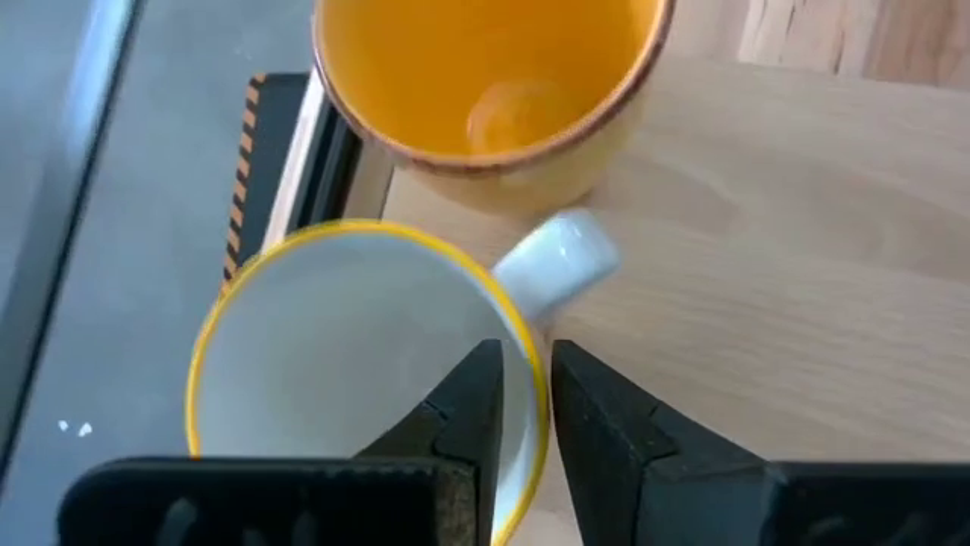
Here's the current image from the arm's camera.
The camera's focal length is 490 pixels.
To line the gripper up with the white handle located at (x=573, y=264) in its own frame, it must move 0.019 m up.
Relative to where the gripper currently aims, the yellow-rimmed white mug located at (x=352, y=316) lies 0.045 m left and 0.002 m up.
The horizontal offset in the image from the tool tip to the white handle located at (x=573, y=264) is 0.010 m right.
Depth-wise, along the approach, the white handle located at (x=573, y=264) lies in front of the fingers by 0.013 m.
